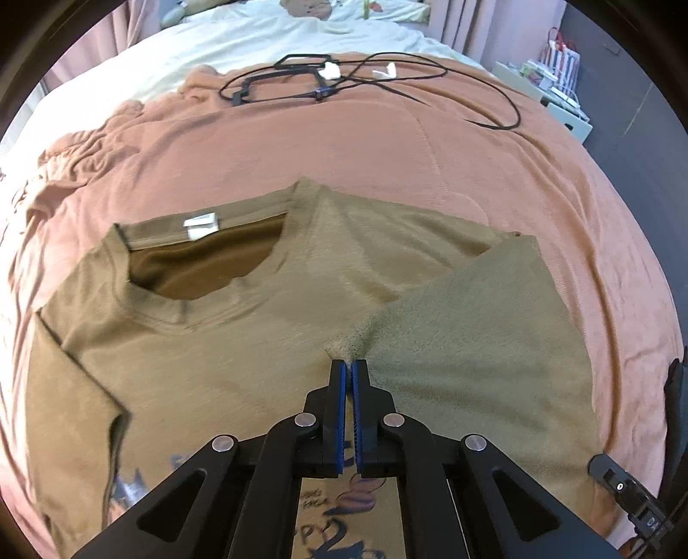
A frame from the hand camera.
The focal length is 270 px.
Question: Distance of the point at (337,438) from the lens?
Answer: 0.072 metres

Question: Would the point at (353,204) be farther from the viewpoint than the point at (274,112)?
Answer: No

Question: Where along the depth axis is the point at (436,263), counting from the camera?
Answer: 0.173 metres

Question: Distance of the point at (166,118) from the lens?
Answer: 0.216 metres

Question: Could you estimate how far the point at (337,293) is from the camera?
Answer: 0.159 metres

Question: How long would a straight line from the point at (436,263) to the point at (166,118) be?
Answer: 0.351 metres

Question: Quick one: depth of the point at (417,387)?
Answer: 0.129 metres

